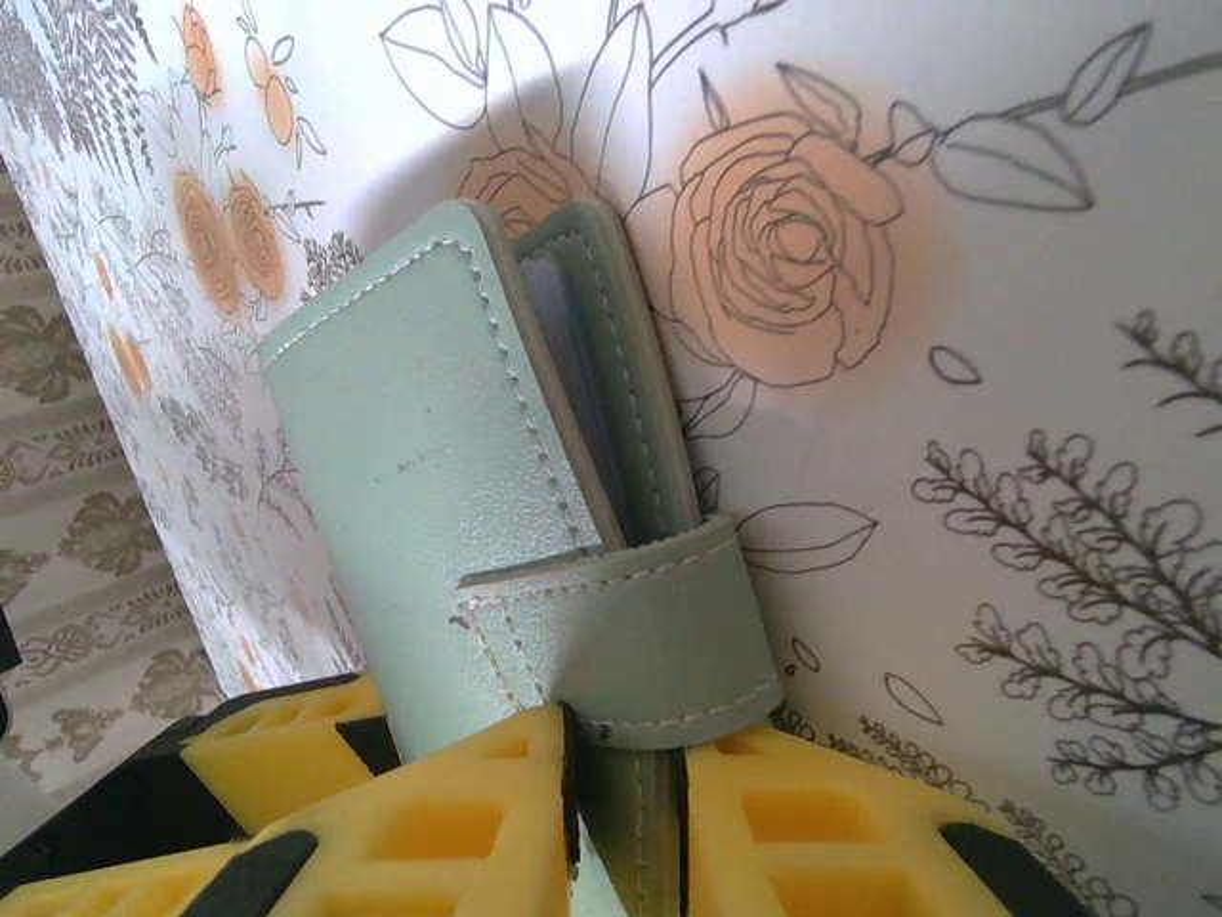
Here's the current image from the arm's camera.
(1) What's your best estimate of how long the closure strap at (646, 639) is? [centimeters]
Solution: 3.3
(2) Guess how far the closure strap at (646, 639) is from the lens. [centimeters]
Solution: 8.0
